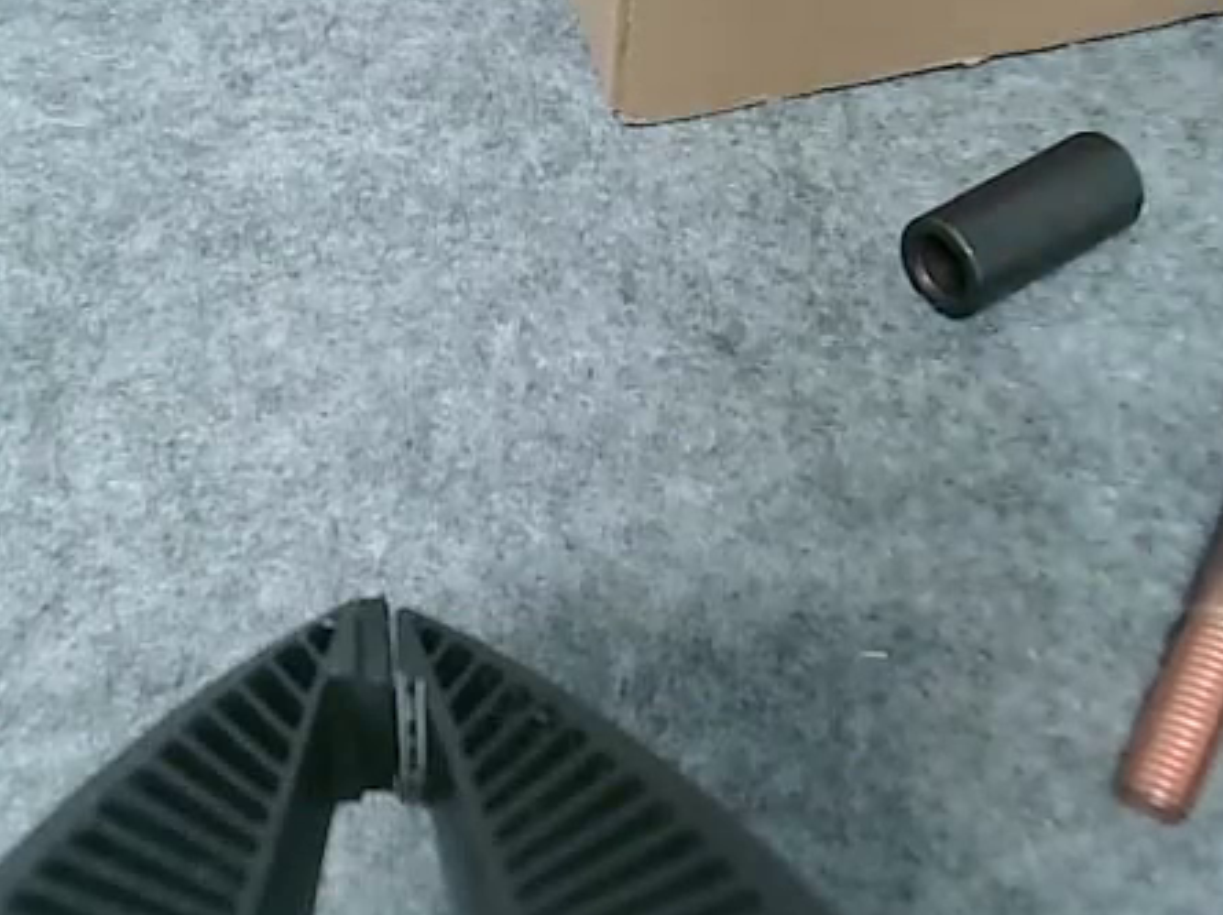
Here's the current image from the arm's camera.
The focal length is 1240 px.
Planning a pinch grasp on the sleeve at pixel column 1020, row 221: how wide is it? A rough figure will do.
2 centimetres wide.

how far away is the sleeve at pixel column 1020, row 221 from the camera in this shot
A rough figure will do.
Estimated at 20 centimetres.

